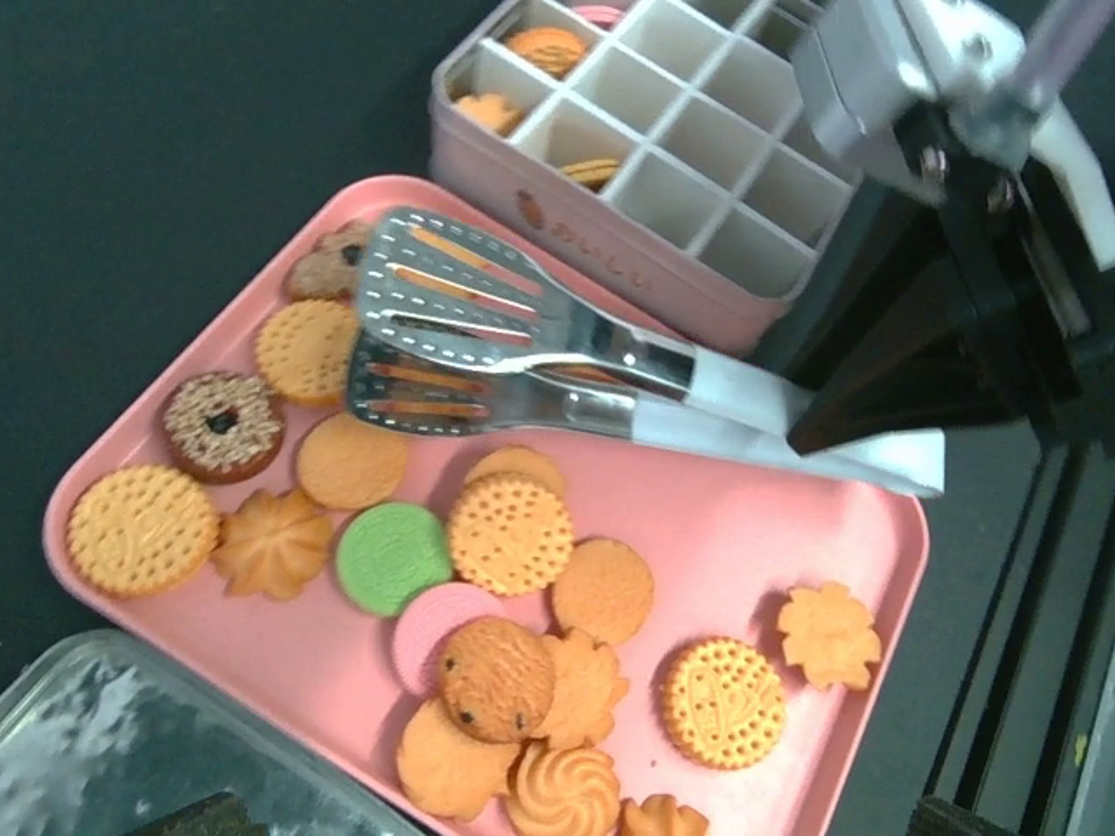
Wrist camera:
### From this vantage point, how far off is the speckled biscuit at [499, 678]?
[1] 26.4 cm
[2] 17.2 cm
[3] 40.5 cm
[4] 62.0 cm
[1]

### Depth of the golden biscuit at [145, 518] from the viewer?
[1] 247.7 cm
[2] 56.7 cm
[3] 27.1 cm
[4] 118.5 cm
[3]

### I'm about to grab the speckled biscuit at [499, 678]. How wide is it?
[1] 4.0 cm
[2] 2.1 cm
[1]

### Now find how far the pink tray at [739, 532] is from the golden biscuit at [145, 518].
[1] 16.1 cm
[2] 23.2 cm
[2]

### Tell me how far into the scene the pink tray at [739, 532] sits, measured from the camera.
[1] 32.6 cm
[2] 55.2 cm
[1]

